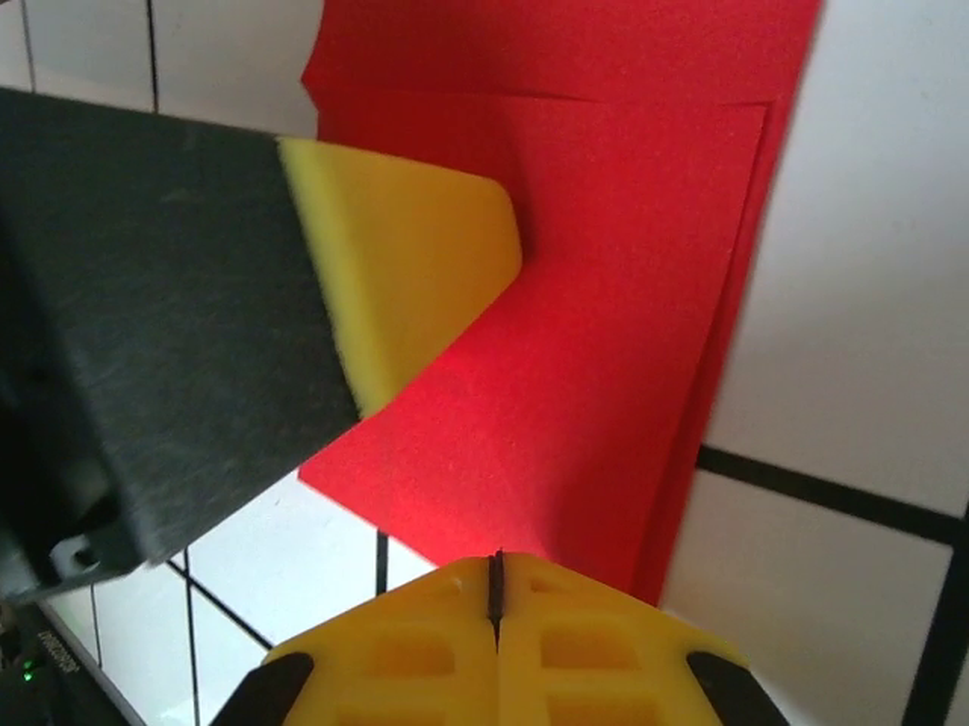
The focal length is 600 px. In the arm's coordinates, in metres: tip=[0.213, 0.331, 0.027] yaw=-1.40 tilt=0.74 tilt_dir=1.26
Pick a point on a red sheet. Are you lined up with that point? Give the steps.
Red sheet: pixel (547, 439)
Spot straight below the gripper: (560, 549)
Offset right in the image ≈ -0.002 m
Offset up in the image ≈ 0.020 m
Image right, in the arm's axes = (cos(yaw), sin(yaw)) = (cos(-1.40), sin(-1.40)) = (0.170, -0.985)
Image up, in the arm's axes = (-sin(yaw), cos(yaw)) = (0.985, 0.170)
Move = offset right * image right + offset up * image up = -0.002 * (0.170, -0.985) + 0.020 * (0.985, 0.170) = (0.019, 0.005) m
Target = tip + move = (0.213, 0.331) + (0.019, 0.005) = (0.232, 0.336) m
Distance to move = sqrt(0.019^2 + 0.005^2) = 0.01965 m
Lined up (within 0.02 m)? 0.01965 < 0.02, so yes
